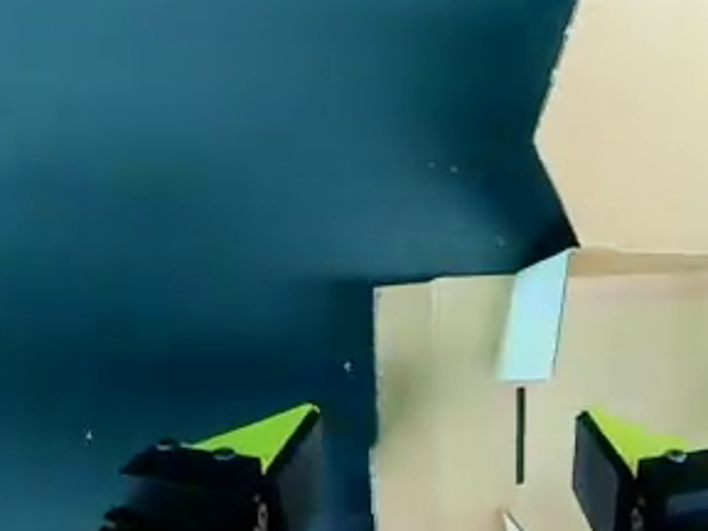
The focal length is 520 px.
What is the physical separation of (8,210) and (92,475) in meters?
0.101

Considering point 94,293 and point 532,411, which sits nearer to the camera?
point 94,293

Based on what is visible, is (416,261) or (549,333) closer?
(549,333)

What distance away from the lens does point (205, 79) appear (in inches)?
6.93

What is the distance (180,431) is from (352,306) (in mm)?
79

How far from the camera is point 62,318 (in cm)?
16.7

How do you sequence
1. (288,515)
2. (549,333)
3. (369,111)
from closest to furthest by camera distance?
(288,515) < (549,333) < (369,111)

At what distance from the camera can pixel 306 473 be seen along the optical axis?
0.344ft

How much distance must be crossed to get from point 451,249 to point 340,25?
0.316ft

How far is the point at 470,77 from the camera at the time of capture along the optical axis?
0.637 ft

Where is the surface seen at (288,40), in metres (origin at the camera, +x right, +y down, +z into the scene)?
(-0.027, -0.083, 0.181)

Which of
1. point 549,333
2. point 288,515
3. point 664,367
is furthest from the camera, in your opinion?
point 664,367

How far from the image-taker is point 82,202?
16.8cm

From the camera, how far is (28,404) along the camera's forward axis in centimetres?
16.4

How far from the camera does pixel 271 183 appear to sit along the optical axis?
0.593ft

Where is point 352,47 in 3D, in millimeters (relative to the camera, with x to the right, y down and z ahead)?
(-3, -82, 186)

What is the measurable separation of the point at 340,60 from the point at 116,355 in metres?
0.135

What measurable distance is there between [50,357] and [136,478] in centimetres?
11.5

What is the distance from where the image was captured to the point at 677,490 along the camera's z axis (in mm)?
63

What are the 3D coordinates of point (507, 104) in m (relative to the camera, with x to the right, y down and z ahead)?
(0.061, -0.066, 0.197)

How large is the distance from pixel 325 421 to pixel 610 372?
124 mm

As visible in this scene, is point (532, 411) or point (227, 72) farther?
point (532, 411)

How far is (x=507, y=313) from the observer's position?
7.68 inches
